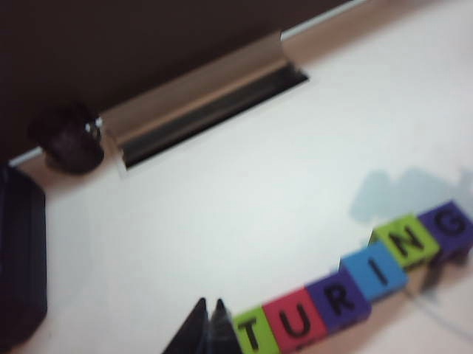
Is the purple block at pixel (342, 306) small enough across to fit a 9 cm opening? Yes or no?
yes
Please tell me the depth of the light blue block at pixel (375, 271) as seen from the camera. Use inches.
14.1 in
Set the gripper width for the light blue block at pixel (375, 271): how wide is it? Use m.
0.050 m
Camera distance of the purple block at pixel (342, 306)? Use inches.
13.6 in
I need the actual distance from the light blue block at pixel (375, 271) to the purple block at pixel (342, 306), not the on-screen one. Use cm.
5.3 cm
